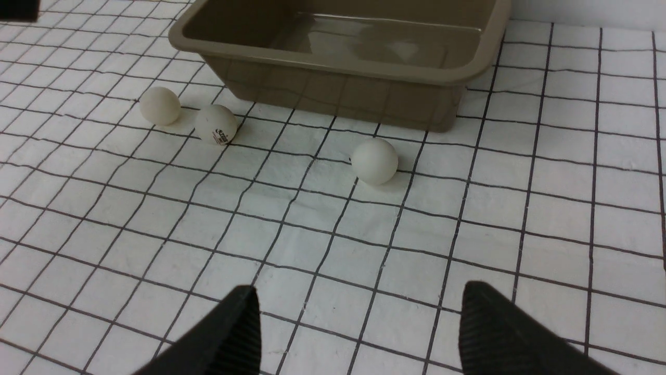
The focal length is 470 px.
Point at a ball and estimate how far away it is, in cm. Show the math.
Position in the image: (375, 155)
Edge pixels: (362, 142), (388, 180)
Span in pixels = √((388 − 362)² + (180 − 142)²) = 46 px
True span ≈ 3.9 cm
Depth = focal length × true span ÷ span in pixels = 470 × 3.9 ÷ 46 = 39.8 cm
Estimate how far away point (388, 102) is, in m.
0.422
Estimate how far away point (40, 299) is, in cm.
39.9
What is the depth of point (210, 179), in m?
0.453
